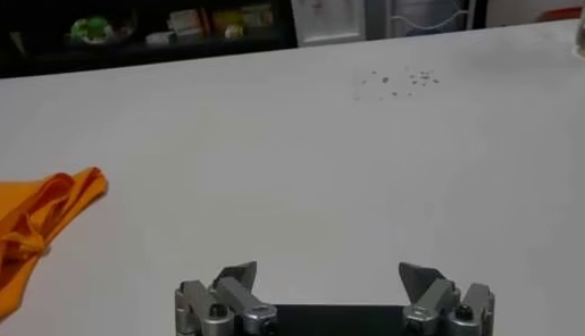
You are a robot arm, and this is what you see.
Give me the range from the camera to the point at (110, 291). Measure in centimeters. 32.4cm
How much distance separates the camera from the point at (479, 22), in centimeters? 171.1cm
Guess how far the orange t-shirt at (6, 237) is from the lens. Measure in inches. 14.4in
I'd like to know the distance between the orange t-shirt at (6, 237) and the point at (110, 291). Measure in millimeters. 130mm
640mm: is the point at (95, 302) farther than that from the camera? nope
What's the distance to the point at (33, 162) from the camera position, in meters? 0.520m
